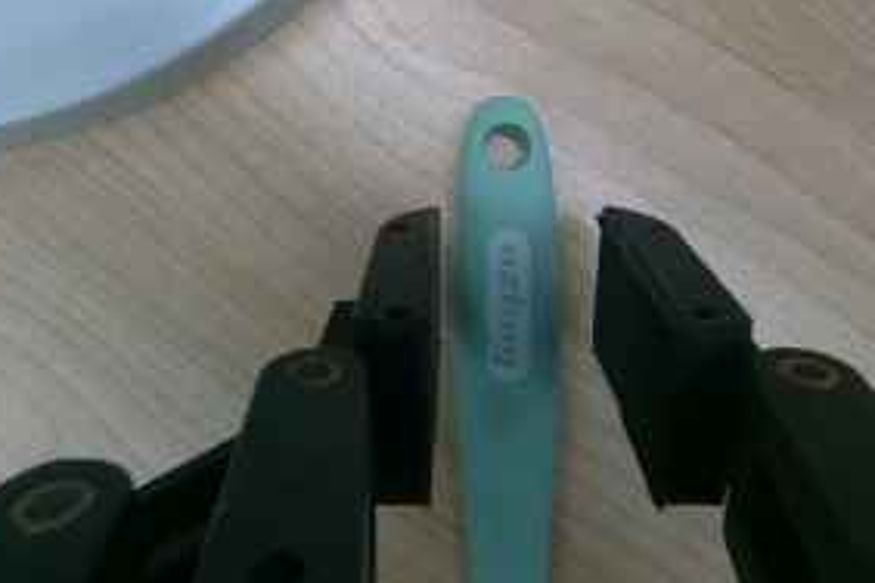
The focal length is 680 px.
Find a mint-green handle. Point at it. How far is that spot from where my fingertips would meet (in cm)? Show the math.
Where the fingertips would meet: at (517, 271), depth ~ 11.2 cm
Mint-green handle: at (507, 320), depth ~ 9.4 cm
Forward = object depth - fingertip depth = 9.4 - 11.2 = -1.8 cm
Right of the fingertips ~ -0.3 cm
Down from the fingertips ~ 0.6 cm
Straight-line distance = sqrt(forward**2 + right**2 + down**2) = sqrt((-1.8)**2 + (-0.3)**2 + 0.6**2) = 1.9 cm
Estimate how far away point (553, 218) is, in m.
0.110
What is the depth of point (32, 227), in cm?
11.3
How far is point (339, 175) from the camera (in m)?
0.115
